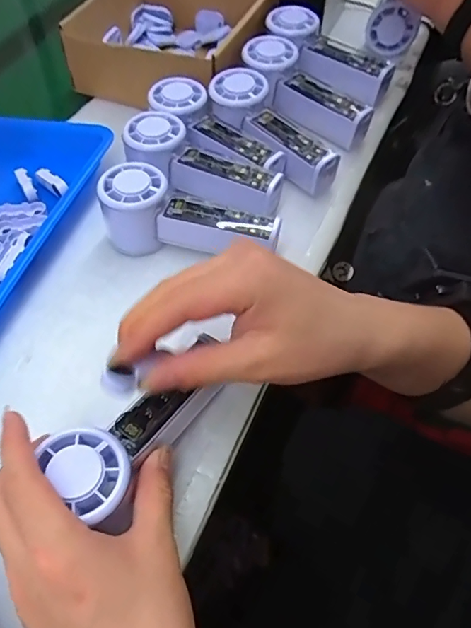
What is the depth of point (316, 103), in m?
0.456
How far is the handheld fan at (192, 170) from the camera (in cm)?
42.8
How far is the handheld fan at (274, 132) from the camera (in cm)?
44.2
